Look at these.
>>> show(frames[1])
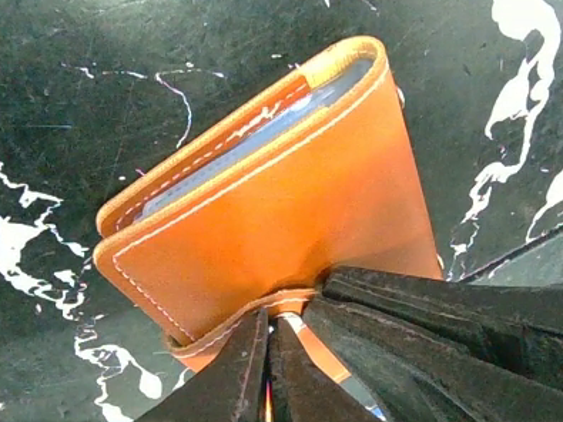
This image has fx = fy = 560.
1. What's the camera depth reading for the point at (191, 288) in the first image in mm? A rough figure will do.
129 millimeters
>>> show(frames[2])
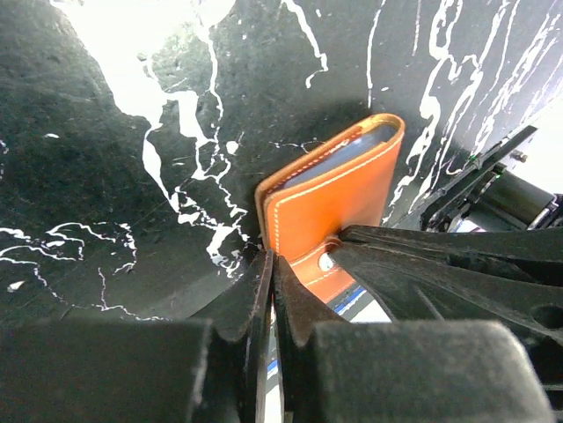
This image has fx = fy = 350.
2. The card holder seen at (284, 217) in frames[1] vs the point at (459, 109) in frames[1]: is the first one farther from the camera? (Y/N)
N
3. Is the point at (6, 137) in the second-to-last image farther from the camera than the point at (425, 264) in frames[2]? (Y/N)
N
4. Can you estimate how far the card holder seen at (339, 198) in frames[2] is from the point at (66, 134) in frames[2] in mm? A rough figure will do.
100 millimeters
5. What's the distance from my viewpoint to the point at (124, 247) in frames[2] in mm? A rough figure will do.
107 millimeters
